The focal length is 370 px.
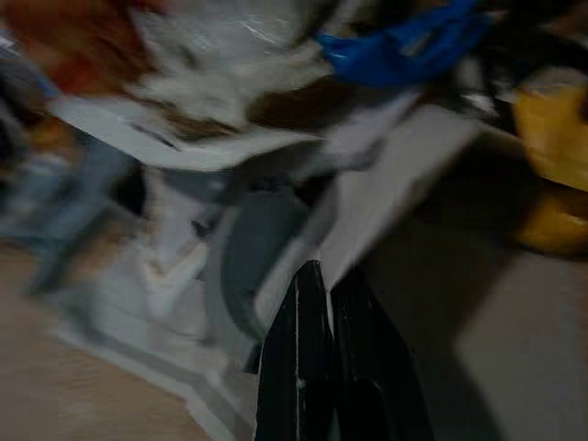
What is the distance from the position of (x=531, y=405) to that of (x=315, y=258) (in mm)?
68

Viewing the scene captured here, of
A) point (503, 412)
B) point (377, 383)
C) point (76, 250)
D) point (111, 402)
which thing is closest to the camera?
point (377, 383)

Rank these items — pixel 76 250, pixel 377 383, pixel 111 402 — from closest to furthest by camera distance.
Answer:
1. pixel 377 383
2. pixel 111 402
3. pixel 76 250

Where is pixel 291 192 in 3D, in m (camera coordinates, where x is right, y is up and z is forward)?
(-0.001, 0.008, 0.128)

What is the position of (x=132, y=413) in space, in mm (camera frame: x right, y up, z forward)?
(-56, -69, 129)

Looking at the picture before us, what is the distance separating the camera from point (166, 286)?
0.15m

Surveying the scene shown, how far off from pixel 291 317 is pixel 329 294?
11mm

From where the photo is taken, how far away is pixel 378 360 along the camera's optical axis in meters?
0.07

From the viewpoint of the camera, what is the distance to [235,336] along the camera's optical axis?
10.8 cm

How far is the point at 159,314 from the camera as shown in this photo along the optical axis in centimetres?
14.6

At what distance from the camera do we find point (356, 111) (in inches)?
5.40

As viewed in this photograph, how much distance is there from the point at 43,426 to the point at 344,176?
5.50 inches

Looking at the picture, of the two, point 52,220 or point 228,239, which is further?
point 52,220

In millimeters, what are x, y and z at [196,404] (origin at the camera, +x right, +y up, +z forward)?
(-32, -62, 123)

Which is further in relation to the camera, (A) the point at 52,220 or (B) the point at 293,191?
(A) the point at 52,220

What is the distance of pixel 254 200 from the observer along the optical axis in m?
0.13

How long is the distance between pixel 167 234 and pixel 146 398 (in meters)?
0.06

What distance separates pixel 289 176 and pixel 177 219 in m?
0.05

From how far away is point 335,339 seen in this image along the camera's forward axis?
7.5 cm

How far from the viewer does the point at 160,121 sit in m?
0.14

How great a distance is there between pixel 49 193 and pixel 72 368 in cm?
15.8

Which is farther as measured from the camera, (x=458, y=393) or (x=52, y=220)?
(x=52, y=220)

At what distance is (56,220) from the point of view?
0.24 m
